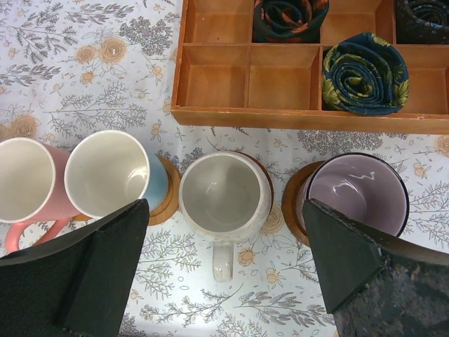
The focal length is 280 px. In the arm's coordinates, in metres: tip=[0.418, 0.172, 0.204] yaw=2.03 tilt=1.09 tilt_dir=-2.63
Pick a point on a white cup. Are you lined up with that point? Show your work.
White cup: at (224, 193)
Going straight down, the gripper lands at: (242, 219)
Offset right in the image ≈ -0.021 m
Offset up in the image ≈ 0.032 m
Image right, in the arm's axes = (cos(yaw), sin(yaw)) = (cos(2.03), sin(2.03)) = (-0.443, 0.896)
Image up, in the arm's axes = (-sin(yaw), cos(yaw)) = (-0.896, -0.443)
Move = offset right × image right + offset up × image up = -0.021 × (-0.443, 0.896) + 0.032 × (-0.896, -0.443) = (-0.019, -0.033) m
Target = tip + move = (0.418, 0.172) + (-0.019, -0.033) = (0.399, 0.139) m
Length of the move = √((-0.019)² + (-0.033)²) = 0.038 m
Lined up (within 0.02 m)? 0.038 ≥ 0.02, so no
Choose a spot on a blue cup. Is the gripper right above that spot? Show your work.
Blue cup: at (112, 172)
Going straight down, the gripper lands at: (242, 219)
Offset right in the image ≈ -0.148 m
Offset up in the image ≈ 0.052 m
Image right, in the arm's axes = (cos(yaw), sin(yaw)) = (cos(2.03), sin(2.03)) = (-0.443, 0.896)
Image up, in the arm's axes = (-sin(yaw), cos(yaw)) = (-0.896, -0.443)
Move = offset right × image right + offset up × image up = -0.148 × (-0.443, 0.896) + 0.052 × (-0.896, -0.443) = (0.019, -0.156) m
Target = tip + move = (0.418, 0.172) + (0.019, -0.156) = (0.437, 0.016) m
Length of the move = √(0.019² + (-0.156)²) = 0.157 m
Lined up (within 0.02 m)? 0.157 ≥ 0.02, so no
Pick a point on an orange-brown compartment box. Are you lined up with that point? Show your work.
Orange-brown compartment box: at (218, 76)
Going straight down, the gripper lands at: (242, 219)
Offset right in the image ≈ -0.031 m
Offset up in the image ≈ 0.190 m
Image right, in the arm's axes = (cos(yaw), sin(yaw)) = (cos(2.03), sin(2.03)) = (-0.443, 0.896)
Image up, in the arm's axes = (-sin(yaw), cos(yaw)) = (-0.896, -0.443)
Move = offset right × image right + offset up × image up = -0.031 × (-0.443, 0.896) + 0.190 × (-0.896, -0.443) = (-0.157, -0.112) m
Target = tip + move = (0.418, 0.172) + (-0.157, -0.112) = (0.261, 0.060) m
Length of the move = √((-0.157)² + (-0.112)²) = 0.193 m
Lined up (within 0.02 m)? 0.193 ≥ 0.02, so no
